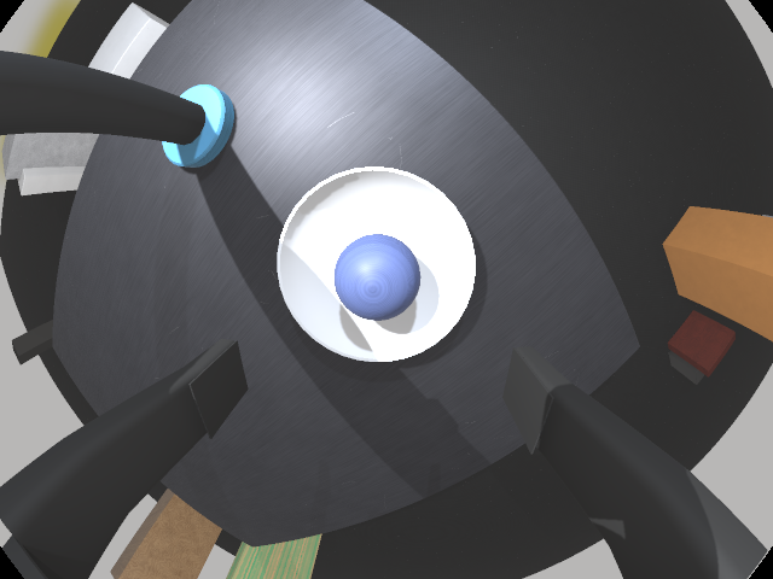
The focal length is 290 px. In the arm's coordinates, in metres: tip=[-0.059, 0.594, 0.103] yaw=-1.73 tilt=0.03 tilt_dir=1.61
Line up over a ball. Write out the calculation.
Ball: pixel (377, 276)
Spot straight below the gripper: (387, 294)
Gap right in the picture ≈ -0.007 m
Gap up in the picture ≈ 0.012 m
Picture right, in the arm's axes = (cos(yaw), sin(yaw)) = (cos(-1.73), sin(-1.73)) = (-0.159, -0.987)
Picture up, in the arm's axes = (-sin(yaw), cos(yaw)) = (0.987, -0.159)
Move = gap right × picture right + gap up × picture up = -0.007 × (-0.159, -0.987) + 0.012 × (0.987, -0.159) = (0.013, 0.005) m
Target = tip + move = (-0.059, 0.594) + (0.013, 0.005) = (-0.046, 0.599) m
Distance to move = √(0.013² + 0.005²) = 0.014 m
Lined up before moving (within 0.02 m)? 0.014 < 0.02, so yes
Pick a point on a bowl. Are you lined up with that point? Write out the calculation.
Bowl: pixel (356, 216)
Spot straight below the gripper: (387, 294)
Gap right in the picture ≈ -0.031 m
Gap up in the picture ≈ 0.050 m
Picture right, in the arm's axes = (cos(yaw), sin(yaw)) = (cos(-1.73), sin(-1.73)) = (-0.159, -0.987)
Picture up, in the arm's axes = (-sin(yaw), cos(yaw)) = (0.987, -0.159)
Move = gap right × picture right + gap up × picture up = -0.031 × (-0.159, -0.987) + 0.050 × (0.987, -0.159) = (0.054, 0.023) m
Target = tip + move = (-0.059, 0.594) + (0.054, 0.023) = (-0.005, 0.617) m
Distance to move = √(0.054² + 0.023²) = 0.059 m
Lined up (within 0.02 m)? 0.059 ≥ 0.02, so no
